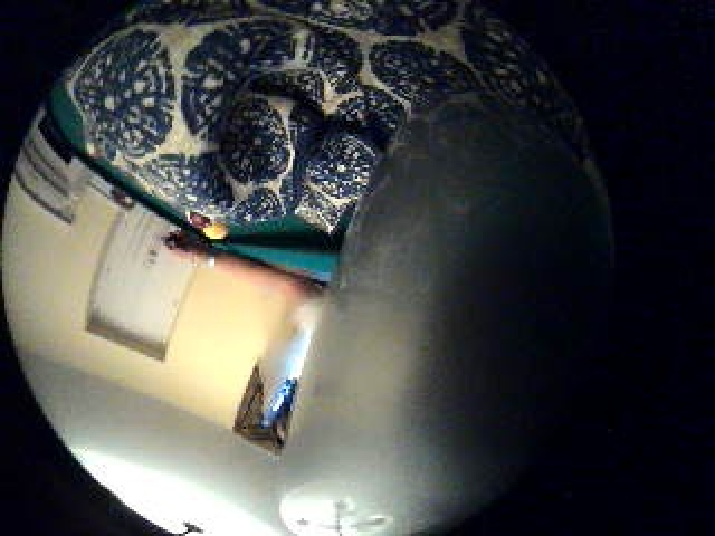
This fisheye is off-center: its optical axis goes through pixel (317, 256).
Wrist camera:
Query: depth of the point at column 184, row 255
(A) 43 centimeters
(B) 21 centimeters
Result: (A) 43 centimeters
